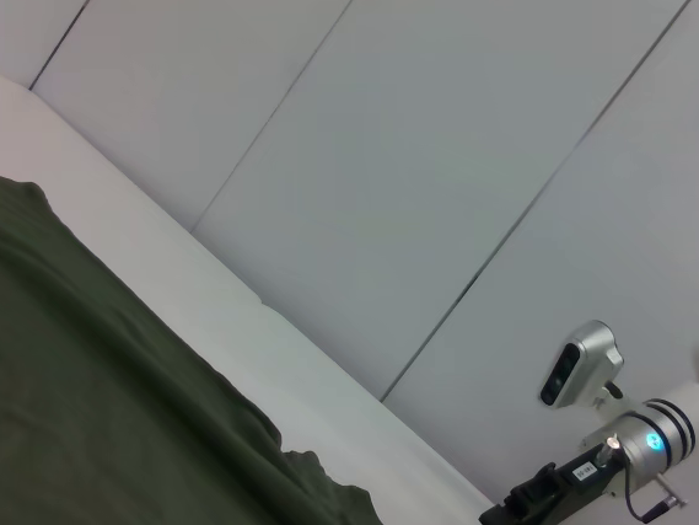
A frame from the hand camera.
the shirt located at (75,394) camera range ... 45.6cm
point (187,225) ↔ the shirt located at (75,394) distance ... 65.2cm
Distance (point (294,325), point (510,102)) ... 40.4cm
